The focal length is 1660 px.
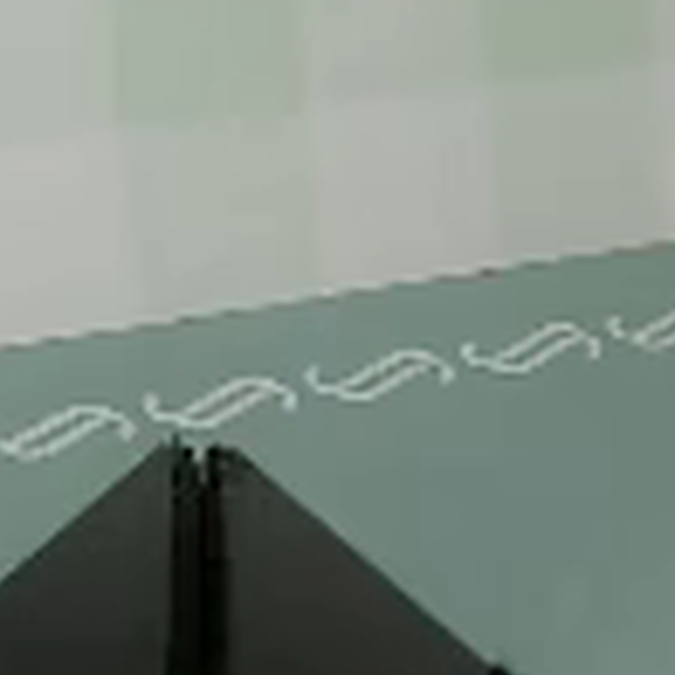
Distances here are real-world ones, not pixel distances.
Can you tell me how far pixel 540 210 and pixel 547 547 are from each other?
2.91 inches

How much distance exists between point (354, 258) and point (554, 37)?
0.204 feet

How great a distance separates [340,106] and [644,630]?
0.452 ft

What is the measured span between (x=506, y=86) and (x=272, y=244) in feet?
0.194

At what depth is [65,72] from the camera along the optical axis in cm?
31.1

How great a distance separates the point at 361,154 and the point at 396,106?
0.47 inches

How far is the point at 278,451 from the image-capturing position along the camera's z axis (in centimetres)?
34.0

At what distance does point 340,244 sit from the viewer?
0.337 meters

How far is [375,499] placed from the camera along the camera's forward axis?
0.349m

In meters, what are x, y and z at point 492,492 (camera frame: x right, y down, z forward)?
(0.033, 0.033, 0.358)

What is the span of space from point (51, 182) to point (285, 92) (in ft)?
0.164

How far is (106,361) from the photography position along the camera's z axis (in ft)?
1.066

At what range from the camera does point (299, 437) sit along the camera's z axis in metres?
0.341

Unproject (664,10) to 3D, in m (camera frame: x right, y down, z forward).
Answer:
(0.069, -0.069, 0.351)

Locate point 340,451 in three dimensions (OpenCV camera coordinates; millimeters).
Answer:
(1, 23, 345)

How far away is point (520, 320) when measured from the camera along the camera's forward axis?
354 millimetres

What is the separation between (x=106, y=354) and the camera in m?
0.325

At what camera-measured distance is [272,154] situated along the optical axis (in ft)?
1.076
